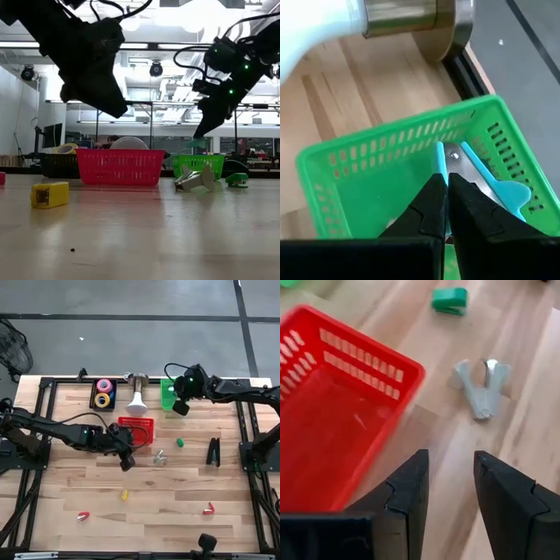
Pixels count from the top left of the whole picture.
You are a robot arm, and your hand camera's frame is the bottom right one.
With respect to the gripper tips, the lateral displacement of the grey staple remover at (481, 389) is 41 mm right.
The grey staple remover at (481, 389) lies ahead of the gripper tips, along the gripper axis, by 156 mm.
